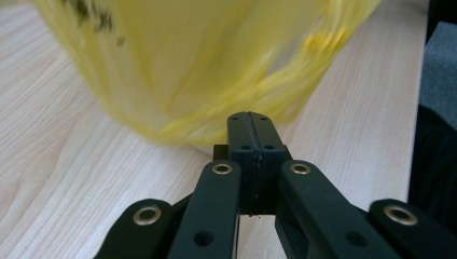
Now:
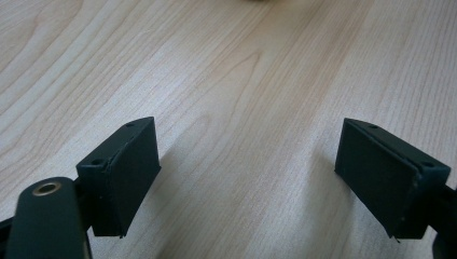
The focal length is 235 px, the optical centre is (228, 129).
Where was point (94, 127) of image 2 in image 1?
out of view
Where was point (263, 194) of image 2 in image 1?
out of view
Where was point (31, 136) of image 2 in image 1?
out of view
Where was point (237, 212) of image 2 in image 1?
out of view
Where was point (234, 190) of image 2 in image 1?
out of view
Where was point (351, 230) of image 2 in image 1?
out of view
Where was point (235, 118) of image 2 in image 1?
out of view
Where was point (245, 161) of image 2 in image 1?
out of view
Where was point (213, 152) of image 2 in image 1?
out of view
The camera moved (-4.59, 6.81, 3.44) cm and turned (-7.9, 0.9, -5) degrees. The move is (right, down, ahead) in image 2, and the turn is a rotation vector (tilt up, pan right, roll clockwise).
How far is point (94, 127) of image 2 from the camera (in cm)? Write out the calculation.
Match in image 1: out of view, so can't triangulate
Depth by eye ≈ 11.1 cm
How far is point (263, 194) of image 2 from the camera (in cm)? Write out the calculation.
Match in image 1: out of view, so can't triangulate
Depth by eye ≈ 9.7 cm
